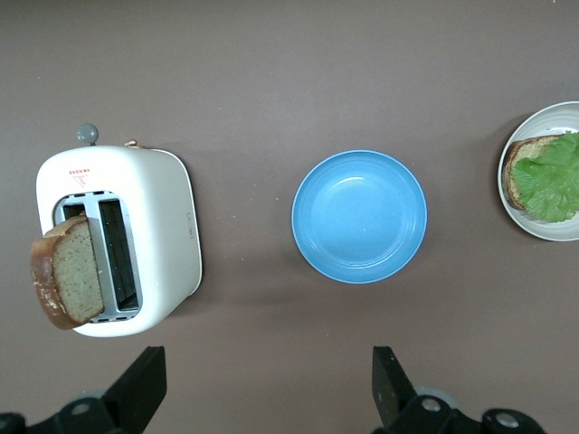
**Question:** With respect to the toaster, does a rightward slide of the gripper in the camera image move it toward it or away from it?
**Answer:** away from it

**Question:** To nudge the toaster with the gripper, which way should the gripper head, left or right, from the camera's view?
**Answer:** left

